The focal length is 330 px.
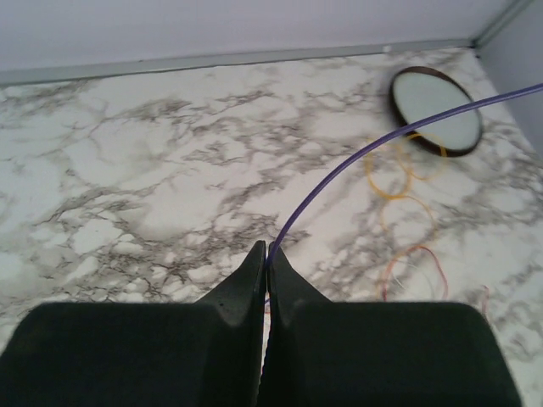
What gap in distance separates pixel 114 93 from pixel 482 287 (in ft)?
2.150

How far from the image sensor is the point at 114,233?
42.6cm

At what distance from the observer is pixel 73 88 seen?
1.580ft

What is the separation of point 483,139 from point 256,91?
0.468 metres

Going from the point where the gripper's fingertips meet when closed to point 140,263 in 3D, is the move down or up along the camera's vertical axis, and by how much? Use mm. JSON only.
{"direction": "down", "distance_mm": 57}

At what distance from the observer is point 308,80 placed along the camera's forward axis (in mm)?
602

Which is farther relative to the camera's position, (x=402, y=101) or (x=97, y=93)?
(x=402, y=101)

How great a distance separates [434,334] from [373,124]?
0.618m

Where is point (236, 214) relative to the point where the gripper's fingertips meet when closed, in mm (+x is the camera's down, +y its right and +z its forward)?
(-4, -44, 327)

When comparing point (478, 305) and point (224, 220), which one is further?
point (478, 305)

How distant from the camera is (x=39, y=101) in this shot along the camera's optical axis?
1.514 ft

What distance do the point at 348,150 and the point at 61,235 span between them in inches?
17.44

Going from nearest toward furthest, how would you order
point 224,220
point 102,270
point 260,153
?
point 102,270
point 224,220
point 260,153

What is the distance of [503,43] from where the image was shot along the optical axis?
77.2 cm

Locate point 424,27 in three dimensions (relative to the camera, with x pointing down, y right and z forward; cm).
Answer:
(-38.5, 33.3, 71.4)

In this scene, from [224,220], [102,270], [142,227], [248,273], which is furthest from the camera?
[224,220]

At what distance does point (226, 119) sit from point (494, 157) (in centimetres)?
53.0

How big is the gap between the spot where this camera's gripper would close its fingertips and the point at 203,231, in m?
0.319

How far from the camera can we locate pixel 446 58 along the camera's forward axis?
728mm

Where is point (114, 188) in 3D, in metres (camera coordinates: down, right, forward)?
(-0.022, -0.212, 0.445)

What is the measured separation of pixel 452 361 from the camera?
0.030 m

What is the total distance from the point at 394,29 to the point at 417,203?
0.383m

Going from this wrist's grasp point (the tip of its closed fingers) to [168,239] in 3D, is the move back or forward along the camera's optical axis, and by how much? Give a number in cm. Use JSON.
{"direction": "forward", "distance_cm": 29.1}

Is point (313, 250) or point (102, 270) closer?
point (102, 270)

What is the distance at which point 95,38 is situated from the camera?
1.587 ft

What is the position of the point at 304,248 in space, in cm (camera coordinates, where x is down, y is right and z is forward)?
(6.3, 4.8, 48.4)

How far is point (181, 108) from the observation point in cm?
51.5
